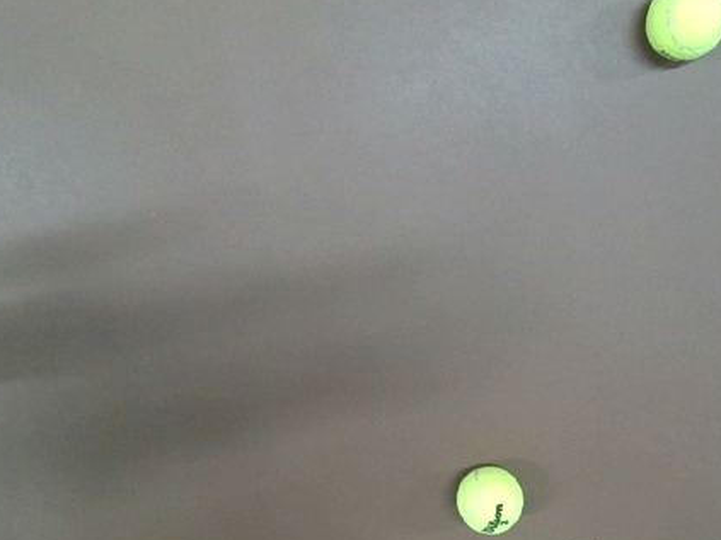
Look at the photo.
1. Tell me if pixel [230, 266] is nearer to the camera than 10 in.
nope
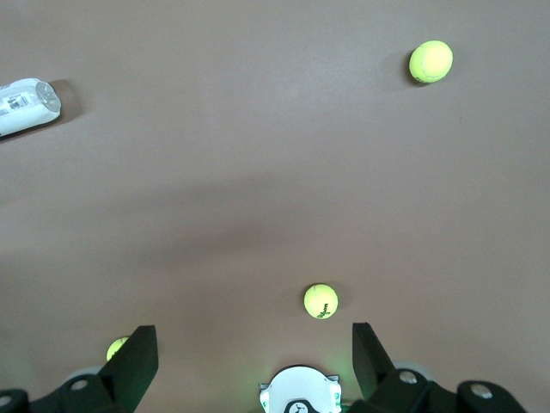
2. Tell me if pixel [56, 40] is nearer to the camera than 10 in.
nope
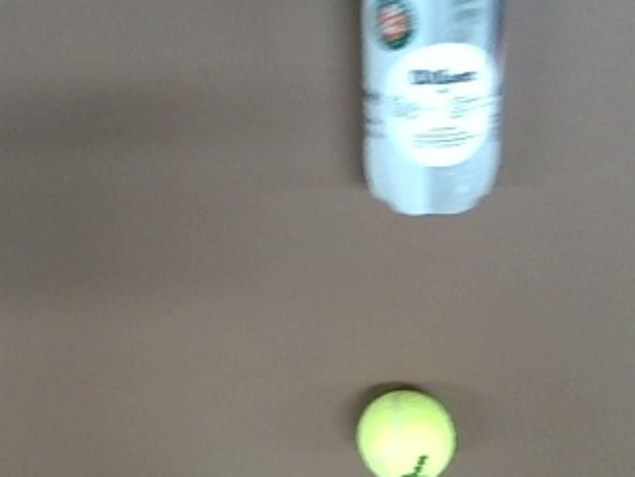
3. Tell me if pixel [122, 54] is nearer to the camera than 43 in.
yep
